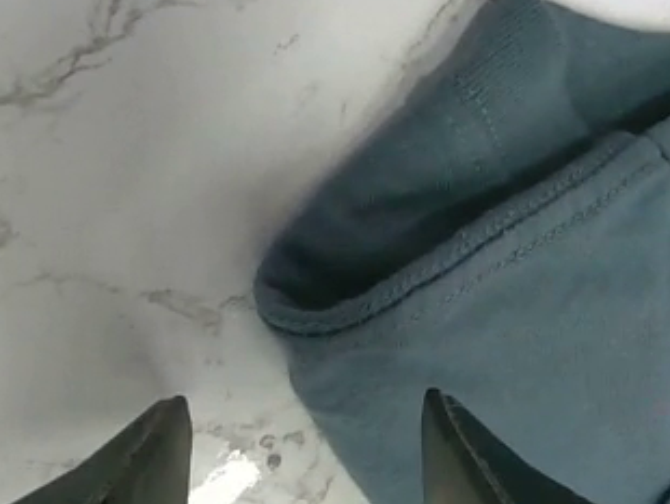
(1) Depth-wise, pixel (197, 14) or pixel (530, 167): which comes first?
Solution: Pixel (197, 14).
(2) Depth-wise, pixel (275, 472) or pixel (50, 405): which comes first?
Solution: Pixel (50, 405).
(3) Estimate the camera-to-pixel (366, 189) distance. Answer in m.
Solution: 0.164 metres.
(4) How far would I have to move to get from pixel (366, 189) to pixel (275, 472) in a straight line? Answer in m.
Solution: 0.060 metres.
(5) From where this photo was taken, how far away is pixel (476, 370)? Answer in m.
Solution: 0.183 metres.
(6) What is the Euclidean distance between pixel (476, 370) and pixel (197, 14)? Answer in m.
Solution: 0.094 metres.
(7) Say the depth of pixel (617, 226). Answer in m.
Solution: 0.187 metres.
